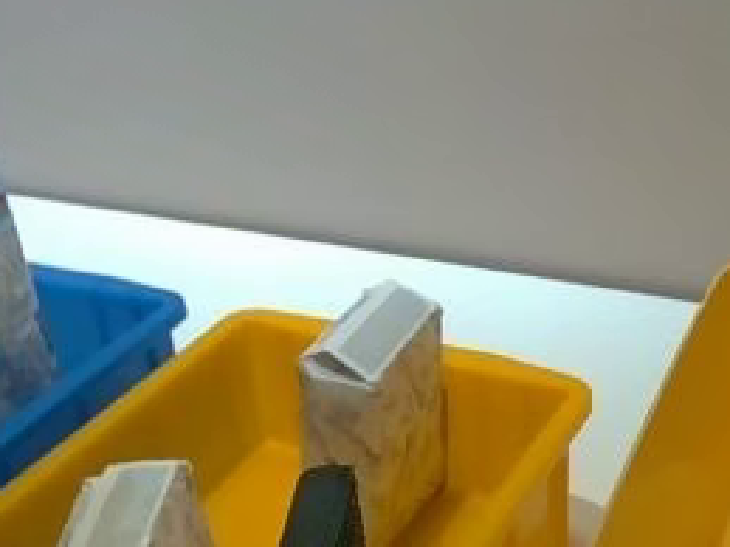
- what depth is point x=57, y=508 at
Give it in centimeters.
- 43.7 centimeters
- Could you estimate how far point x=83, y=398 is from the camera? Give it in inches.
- 19.4 inches
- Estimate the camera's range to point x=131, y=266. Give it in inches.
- 29.0 inches
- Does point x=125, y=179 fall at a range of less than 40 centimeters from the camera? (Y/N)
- N
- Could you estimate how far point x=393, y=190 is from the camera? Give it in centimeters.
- 70.7 centimeters
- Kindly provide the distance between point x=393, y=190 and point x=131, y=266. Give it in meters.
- 0.174 meters
